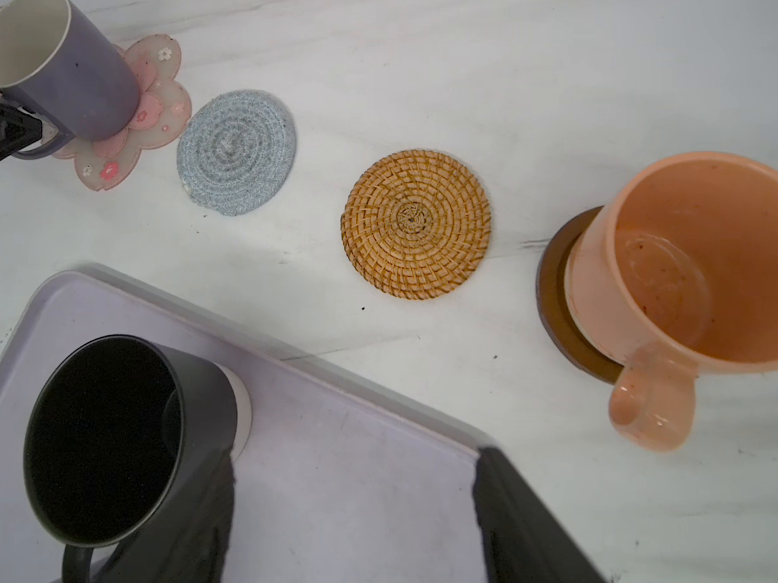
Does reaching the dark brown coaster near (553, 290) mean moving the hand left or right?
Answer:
Hmm, right.
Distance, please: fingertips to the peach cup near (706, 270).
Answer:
Estimated at 26.0 cm.
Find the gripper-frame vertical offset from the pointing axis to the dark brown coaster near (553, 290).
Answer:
For the arm to point straight at the dark brown coaster near (553, 290), its up/down shift in the tool frame is 6.9 cm down.
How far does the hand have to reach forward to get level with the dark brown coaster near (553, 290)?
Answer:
17.5 cm more.
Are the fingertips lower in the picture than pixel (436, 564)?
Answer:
No.
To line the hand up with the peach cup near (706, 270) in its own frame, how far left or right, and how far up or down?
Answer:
The sideways and vertical offset from the gripper's axis to the peach cup near (706, 270) is 20.4 cm to the right and 4.3 cm down.
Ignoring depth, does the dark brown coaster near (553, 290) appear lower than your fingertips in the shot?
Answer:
No.
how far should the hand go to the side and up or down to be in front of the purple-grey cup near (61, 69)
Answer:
Adjust 21.9 cm to the left and 4.4 cm up.
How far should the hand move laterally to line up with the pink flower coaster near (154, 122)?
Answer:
Looks like 18.4 cm to the left.
